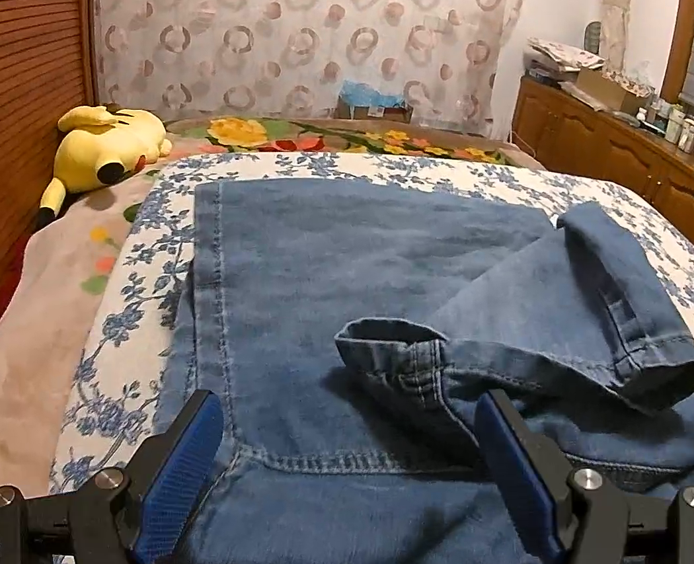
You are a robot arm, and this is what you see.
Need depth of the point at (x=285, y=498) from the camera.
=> roughly 120 mm
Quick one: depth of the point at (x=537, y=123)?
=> roughly 1892 mm
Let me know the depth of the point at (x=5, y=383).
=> roughly 404 mm
